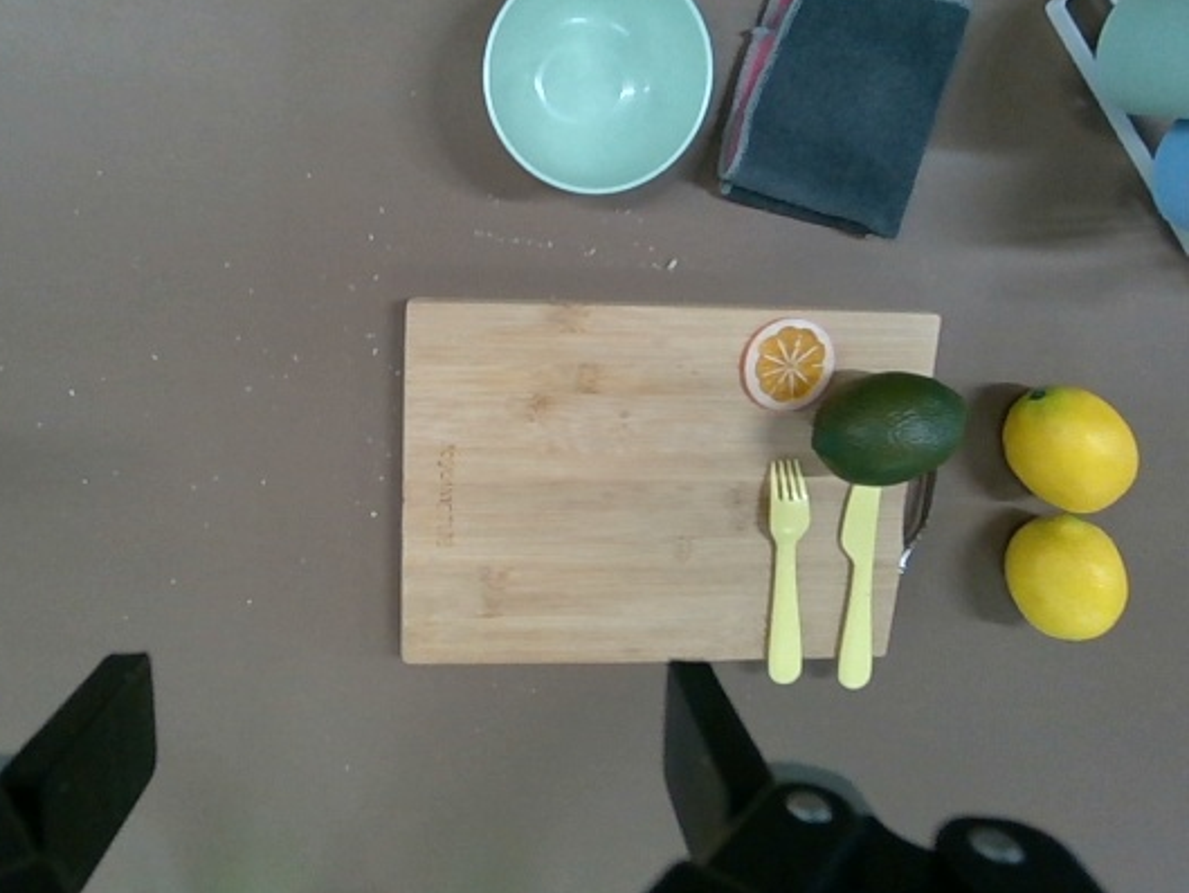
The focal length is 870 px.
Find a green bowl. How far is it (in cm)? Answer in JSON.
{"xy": [598, 70], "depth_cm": 48.7}
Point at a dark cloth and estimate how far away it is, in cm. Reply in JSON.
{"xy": [846, 88], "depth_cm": 49.5}
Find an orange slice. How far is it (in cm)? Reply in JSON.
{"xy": [787, 363], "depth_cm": 52.8}
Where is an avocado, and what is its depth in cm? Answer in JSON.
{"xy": [891, 426], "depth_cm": 48.4}
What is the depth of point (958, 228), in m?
0.535
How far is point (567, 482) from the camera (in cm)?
54.1
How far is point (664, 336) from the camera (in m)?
0.524
